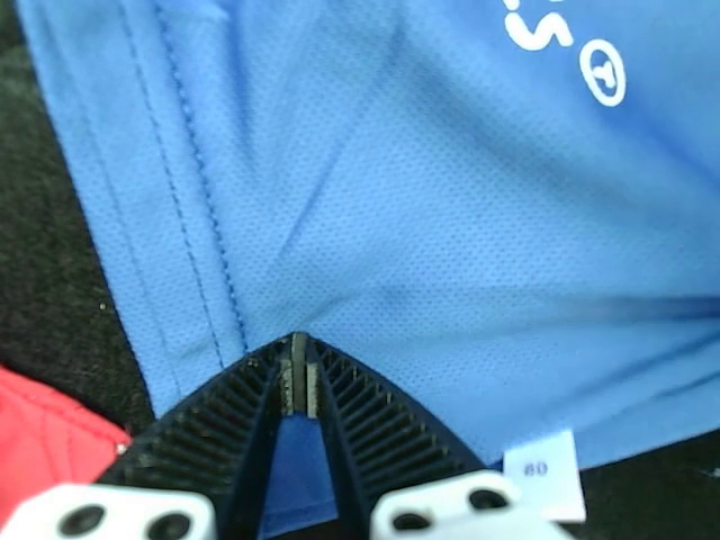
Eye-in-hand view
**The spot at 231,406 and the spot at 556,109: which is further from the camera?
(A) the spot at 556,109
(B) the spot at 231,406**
A

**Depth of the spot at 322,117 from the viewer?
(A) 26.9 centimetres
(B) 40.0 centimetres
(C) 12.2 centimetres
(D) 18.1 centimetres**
C

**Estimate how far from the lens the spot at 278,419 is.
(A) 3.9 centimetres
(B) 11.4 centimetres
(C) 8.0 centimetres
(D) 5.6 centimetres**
B

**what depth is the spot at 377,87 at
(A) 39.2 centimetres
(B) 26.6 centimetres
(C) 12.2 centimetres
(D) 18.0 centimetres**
C

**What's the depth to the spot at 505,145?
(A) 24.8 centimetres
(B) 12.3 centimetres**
B

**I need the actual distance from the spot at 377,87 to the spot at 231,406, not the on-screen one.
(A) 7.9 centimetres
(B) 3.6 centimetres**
A

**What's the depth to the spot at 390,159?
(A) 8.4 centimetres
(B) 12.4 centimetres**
B

